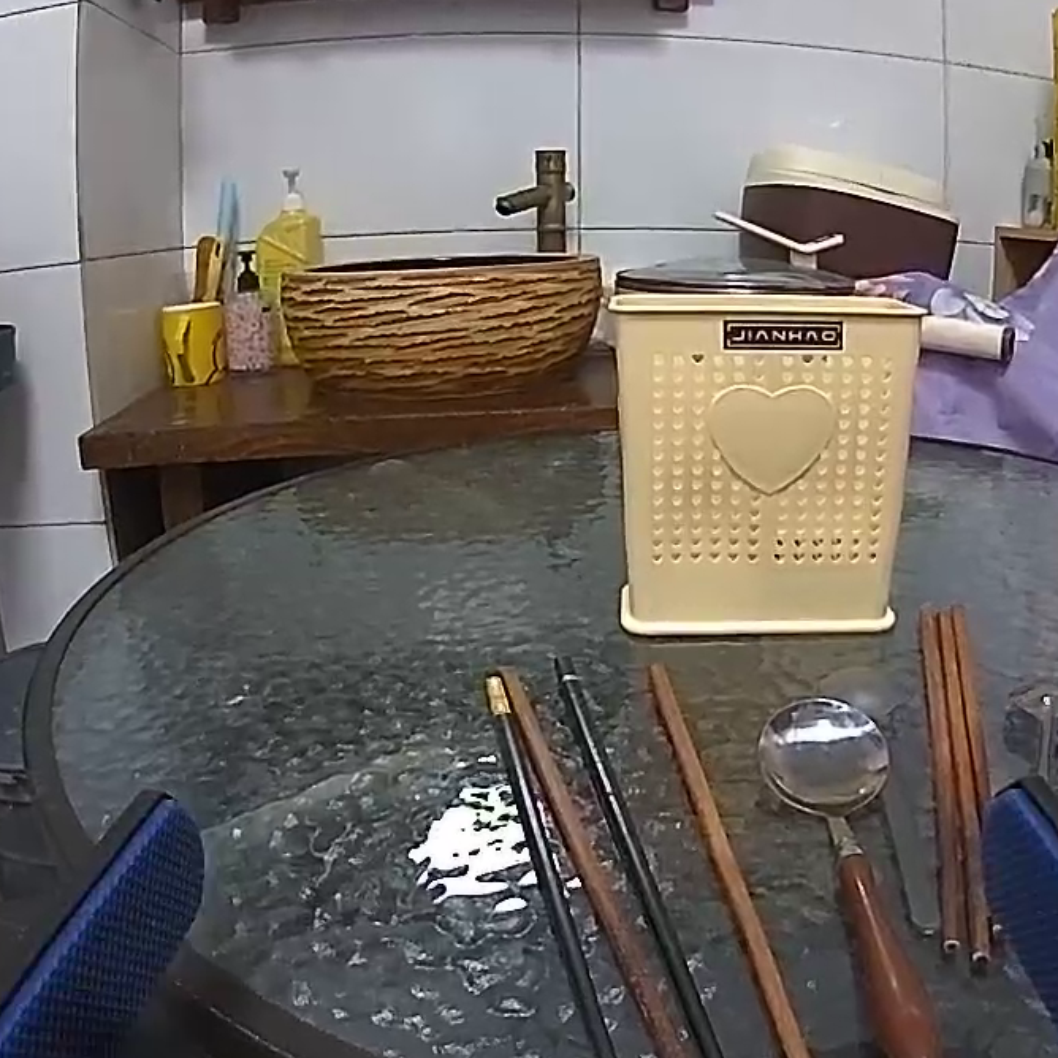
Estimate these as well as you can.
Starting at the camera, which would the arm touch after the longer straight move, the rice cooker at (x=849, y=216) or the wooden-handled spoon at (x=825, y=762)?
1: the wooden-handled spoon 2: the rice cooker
2: the rice cooker
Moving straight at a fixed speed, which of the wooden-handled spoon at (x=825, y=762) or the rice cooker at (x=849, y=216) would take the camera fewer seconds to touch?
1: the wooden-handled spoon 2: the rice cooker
1: the wooden-handled spoon
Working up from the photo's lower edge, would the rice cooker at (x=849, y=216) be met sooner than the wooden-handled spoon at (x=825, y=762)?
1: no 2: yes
1: no
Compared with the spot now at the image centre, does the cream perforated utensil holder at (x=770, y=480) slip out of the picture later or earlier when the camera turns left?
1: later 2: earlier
2: earlier
